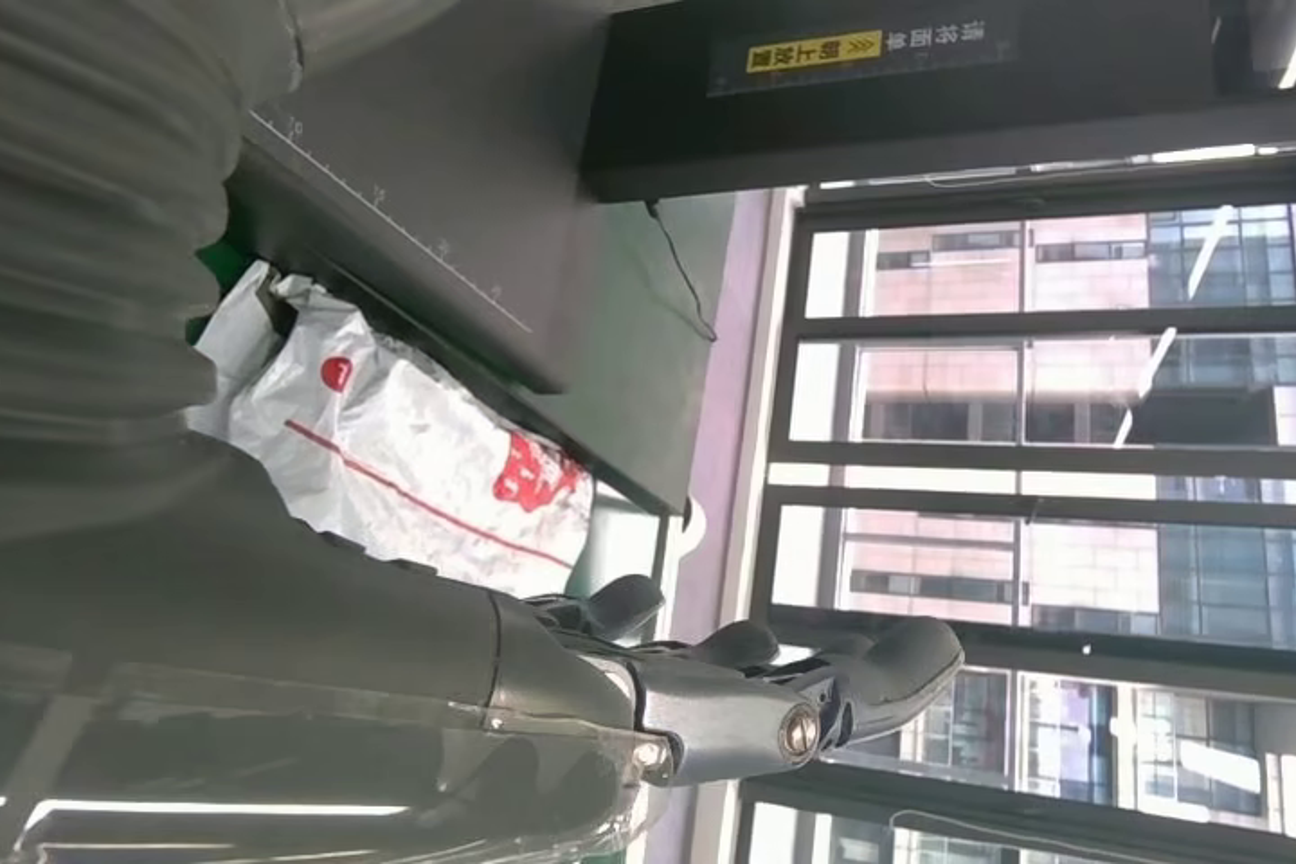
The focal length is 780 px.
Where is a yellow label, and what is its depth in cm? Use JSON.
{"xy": [857, 45], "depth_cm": 49.1}
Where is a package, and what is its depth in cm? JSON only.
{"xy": [413, 476], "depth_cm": 43.2}
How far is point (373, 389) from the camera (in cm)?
40.1
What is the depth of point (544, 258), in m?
0.496
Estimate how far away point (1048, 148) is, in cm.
45.1
